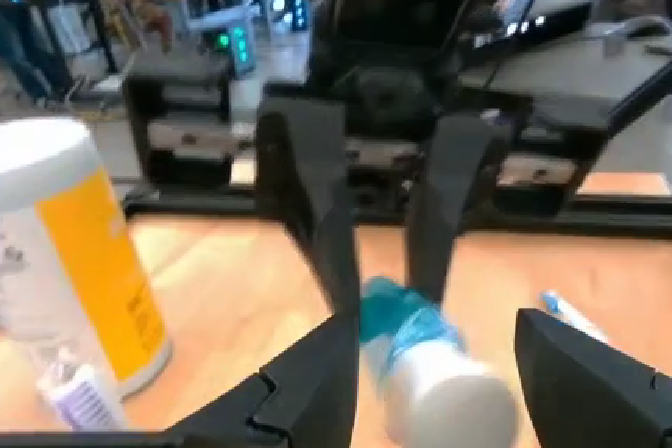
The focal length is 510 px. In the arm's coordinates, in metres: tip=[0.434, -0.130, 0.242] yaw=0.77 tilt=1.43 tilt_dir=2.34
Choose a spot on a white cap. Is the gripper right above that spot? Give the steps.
White cap: pixel (451, 403)
Where the gripper would land: (434, 332)
Offset right in the image: about 0.002 m
Offset up in the image: about -0.021 m
Image right, in the arm's axes = (cos(yaw), sin(yaw)) = (cos(0.77), sin(0.77)) = (0.718, 0.696)
Image up, in the arm's axes = (-sin(yaw), cos(yaw)) = (-0.696, 0.718)
Move = offset right * image right + offset up * image up = 0.002 * (0.718, 0.696) + (-0.021) * (-0.696, 0.718) = (0.016, -0.014) m
Goal = tip + move = (0.434, -0.130) + (0.016, -0.014) = (0.450, -0.144) m
Distance to move = sqrt(0.016^2 + (-0.014)^2) = 0.021 m
Lined up (within 0.02 m)? 0.021 >= 0.02, so no
